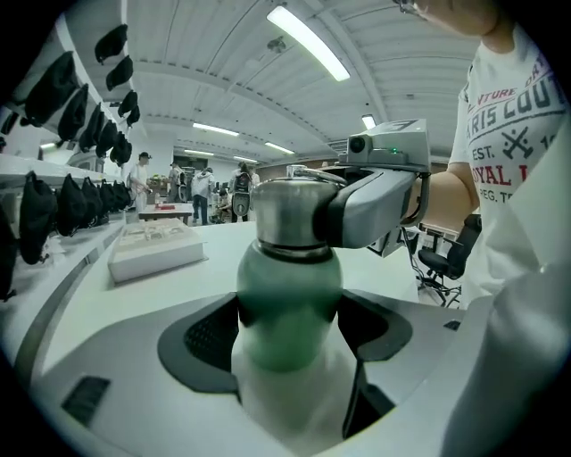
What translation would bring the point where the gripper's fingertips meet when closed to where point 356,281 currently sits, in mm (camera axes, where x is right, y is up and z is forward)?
(117, -46, 108)

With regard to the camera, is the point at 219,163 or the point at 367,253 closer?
the point at 367,253

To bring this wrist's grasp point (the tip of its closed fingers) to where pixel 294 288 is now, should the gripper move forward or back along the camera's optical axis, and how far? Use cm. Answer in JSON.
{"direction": "back", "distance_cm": 3.7}

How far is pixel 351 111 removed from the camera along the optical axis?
2140 millimetres

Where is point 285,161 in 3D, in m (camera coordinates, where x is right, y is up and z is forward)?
(-0.045, 2.476, 4.786)

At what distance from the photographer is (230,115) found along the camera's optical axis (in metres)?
2.688

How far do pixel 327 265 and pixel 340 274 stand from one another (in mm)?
17

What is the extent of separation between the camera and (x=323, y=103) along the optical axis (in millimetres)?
2086

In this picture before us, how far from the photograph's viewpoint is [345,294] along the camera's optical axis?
9.0 centimetres

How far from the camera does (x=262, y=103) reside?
2.093 meters

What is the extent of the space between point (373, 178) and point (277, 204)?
0.059 m

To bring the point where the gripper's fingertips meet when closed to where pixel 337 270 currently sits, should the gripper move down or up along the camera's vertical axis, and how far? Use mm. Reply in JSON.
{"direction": "up", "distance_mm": 23}

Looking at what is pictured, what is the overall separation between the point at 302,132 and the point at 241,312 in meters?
4.385

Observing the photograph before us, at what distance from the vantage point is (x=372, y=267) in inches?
10.71

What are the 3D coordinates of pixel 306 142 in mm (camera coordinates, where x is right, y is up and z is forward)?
(646, 2827, 4062)

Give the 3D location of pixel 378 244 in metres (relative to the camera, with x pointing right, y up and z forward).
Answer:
(0.098, -0.019, 0.128)

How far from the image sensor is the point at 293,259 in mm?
75

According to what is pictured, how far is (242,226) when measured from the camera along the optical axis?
506 mm

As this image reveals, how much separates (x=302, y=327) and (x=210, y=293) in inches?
5.37

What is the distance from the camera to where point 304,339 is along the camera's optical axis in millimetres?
81

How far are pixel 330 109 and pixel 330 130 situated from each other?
0.981 m

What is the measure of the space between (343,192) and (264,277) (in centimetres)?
6.2

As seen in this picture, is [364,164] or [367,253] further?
[367,253]

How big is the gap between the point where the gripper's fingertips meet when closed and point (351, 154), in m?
0.147

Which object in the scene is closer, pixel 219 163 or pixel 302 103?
pixel 302 103

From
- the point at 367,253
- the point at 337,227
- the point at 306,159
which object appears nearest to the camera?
the point at 337,227

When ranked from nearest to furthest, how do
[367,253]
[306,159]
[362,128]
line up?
1. [367,253]
2. [362,128]
3. [306,159]
